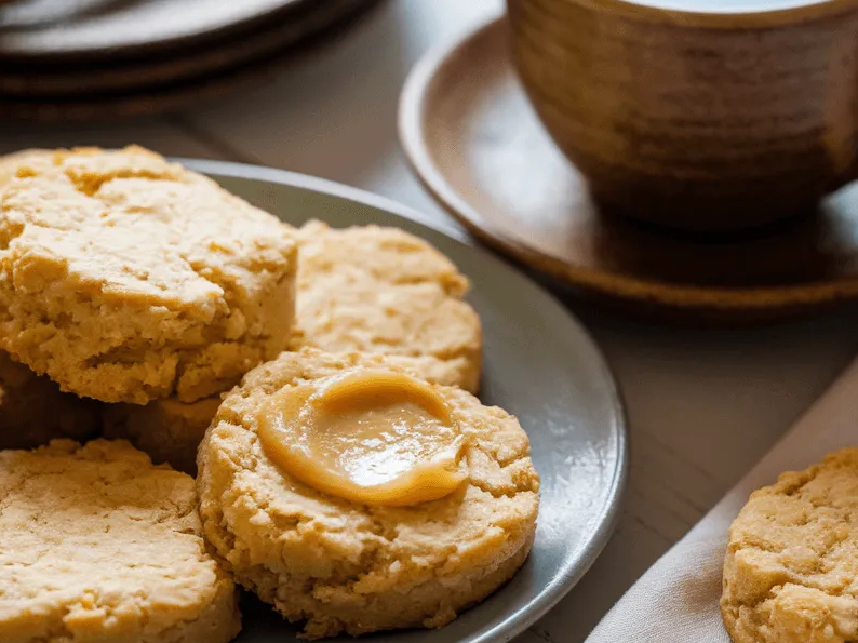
Seen from the camera, the melted butter pat at (366, 438) lies at a depth of 416 mm.
The Euclidean distance from the melted butter pat at (366, 438) to the golden brown biscuit at (65, 577) measures 62 mm.
In this image, the depth of the golden brown biscuit at (65, 577) is roughly 393 mm.
The estimated depth of point (250, 447) from the camera is 413 mm.
The distance of point (819, 172) from point (250, 447) is about 153 mm.
Point (819, 172) sits 492 mm from the camera.
The distance from the camera to point (356, 48) is 609 mm.
A string stretched from point (356, 48) to point (485, 173) would measure 92 mm.
